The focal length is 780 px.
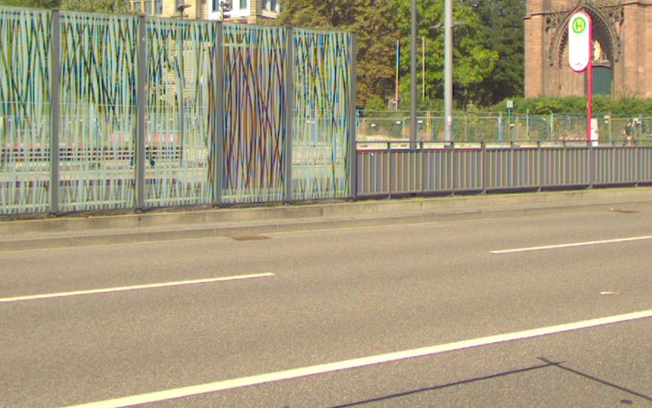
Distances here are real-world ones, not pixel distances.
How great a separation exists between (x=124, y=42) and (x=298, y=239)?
3.64 m

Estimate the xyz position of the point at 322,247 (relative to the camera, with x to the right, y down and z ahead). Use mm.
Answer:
(-56, 475, 9228)

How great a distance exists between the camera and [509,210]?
44.7 feet

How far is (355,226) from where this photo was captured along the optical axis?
36.7 ft

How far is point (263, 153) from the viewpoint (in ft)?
39.3

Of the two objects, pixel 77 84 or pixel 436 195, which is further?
pixel 436 195

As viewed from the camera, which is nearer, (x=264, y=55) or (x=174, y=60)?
(x=174, y=60)

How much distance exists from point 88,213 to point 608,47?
68.1 meters

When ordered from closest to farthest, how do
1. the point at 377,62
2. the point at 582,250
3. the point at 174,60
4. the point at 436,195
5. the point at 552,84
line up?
the point at 582,250 < the point at 174,60 < the point at 436,195 < the point at 377,62 < the point at 552,84

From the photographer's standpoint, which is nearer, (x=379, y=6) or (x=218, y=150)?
(x=218, y=150)

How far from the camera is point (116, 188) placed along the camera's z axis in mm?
10694

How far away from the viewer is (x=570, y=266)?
815cm

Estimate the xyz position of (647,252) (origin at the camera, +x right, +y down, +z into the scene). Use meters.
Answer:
(3.59, 0.49, 9.16)

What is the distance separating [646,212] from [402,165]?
4.04 m

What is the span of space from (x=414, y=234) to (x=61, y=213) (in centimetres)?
467

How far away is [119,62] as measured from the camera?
10.4 meters

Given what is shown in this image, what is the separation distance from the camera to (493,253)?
8.92 m

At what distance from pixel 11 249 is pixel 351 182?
18.6ft

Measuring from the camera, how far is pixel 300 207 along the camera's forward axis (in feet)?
40.0

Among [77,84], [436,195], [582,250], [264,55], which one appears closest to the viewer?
[582,250]

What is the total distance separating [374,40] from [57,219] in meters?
60.4

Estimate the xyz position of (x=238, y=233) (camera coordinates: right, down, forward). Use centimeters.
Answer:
(-119, 38, 1057)

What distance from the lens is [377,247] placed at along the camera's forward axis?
30.7 ft
